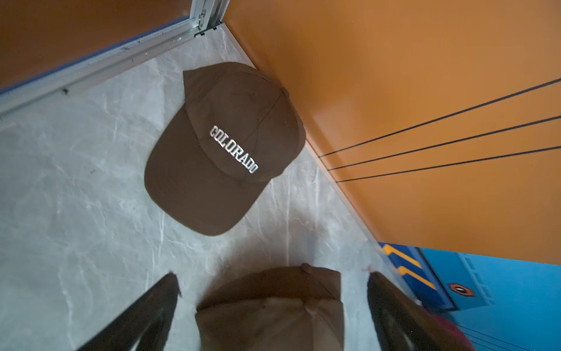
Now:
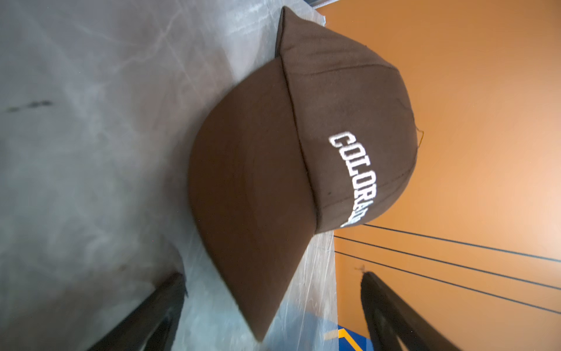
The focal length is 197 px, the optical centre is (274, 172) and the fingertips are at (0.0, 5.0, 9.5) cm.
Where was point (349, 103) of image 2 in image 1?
[212, 111]
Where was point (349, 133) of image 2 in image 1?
[215, 126]
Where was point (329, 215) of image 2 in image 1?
[232, 172]
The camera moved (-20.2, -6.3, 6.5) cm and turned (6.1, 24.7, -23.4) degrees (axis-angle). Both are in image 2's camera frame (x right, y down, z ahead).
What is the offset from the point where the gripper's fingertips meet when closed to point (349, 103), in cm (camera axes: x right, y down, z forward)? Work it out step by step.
In image 1: (212, 111)
Lens distortion: small
With the camera's turn undone = (212, 111) rotated by (-6.1, -24.7, 23.4) degrees = (139, 79)
Shift in x = 139 − 349 = -210 px
Pixels from centre = 139 − 274 = -135 px
Depth = (focal length × move right − pixels from centre × move ahead) / shift = (197 × (-20.2) − (-135) × 6.5) / (-210) = (-3979.4 − (-877.5)) / (-210) = -3101.9 / (-210) = 14.8 cm
Right of the camera ≈ 5.7 cm
Down from the camera ≈ -4.9 cm
Offset = (right, down, depth) − fingertips = (5.7, -4.9, 14.8) − (0.0, 5.0, 9.5) = (5.7, -9.9, 5.3) cm
Between the fingers? no
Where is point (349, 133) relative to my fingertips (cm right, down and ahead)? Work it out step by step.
In image 1: (215, 126)
Lens distortion: small
With the camera's turn undone = (215, 126) rotated by (-6.1, -24.7, 23.4) degrees = (134, 96)
Shift in x = 134 − 349 = -215 px
Pixels from centre = 134 − 274 = -140 px
Depth = (focal length × move right − pixels from centre × move ahead) / shift = (197 × (-20.2) − (-140) × 6.5) / (-215) = (-3979.4 − (-910)) / (-215) = -3069.4 / (-215) = 14.3 cm
Right of the camera = (x − centre x) × depth / focal length = (349 − 274) × 14.3 / 197 = 5.4 cm
Down from the camera = (y − centre y) × depth / focal length = (133 − 172) × 14.3 / 197 = -2.8 cm
Offset = (right, down, depth) − fingertips = (5.4, -2.8, 14.3) − (0.0, 5.0, 9.5) = (5.4, -7.8, 4.8) cm
Between the fingers? no
